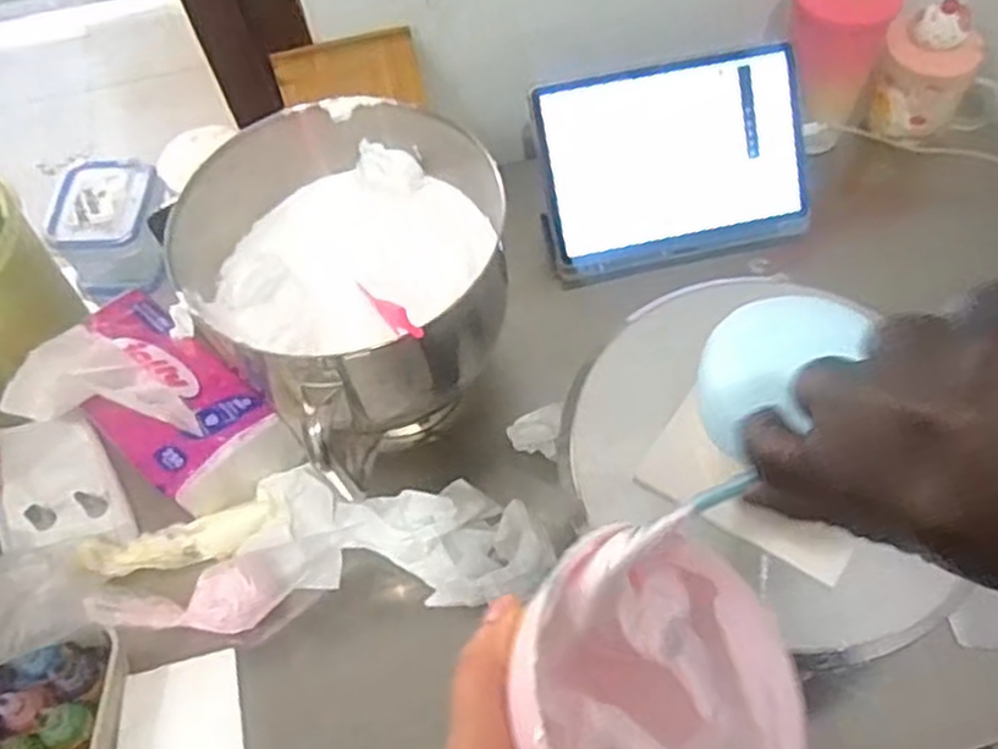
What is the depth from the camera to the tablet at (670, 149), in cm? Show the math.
Edge pixels: (542, 186), (802, 139)
Real span across the view: about 25.4 cm
Span in the image = sqrt((802 - 542)^2 + (186 - 139)^2) = 264 px
Focal length: about 860 px
Depth = focal length * real span / span in the image = 860 * 25.4 / 264 = 82.7 cm
